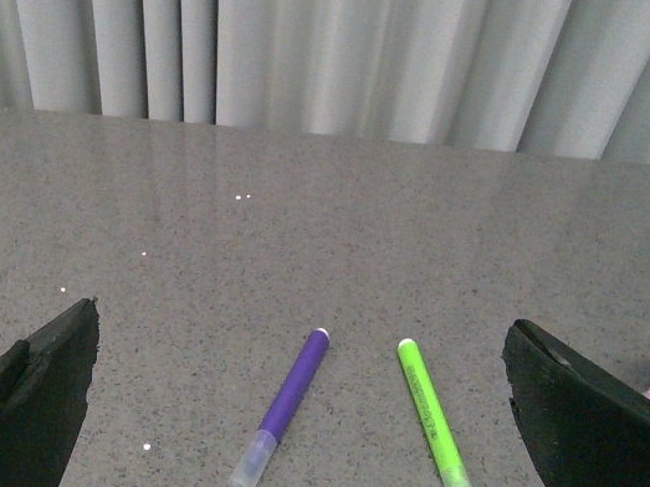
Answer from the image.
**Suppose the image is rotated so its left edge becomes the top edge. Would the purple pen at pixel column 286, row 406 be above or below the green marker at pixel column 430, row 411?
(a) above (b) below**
(a) above

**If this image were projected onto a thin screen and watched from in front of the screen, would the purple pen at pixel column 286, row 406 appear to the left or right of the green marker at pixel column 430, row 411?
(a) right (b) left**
(b) left

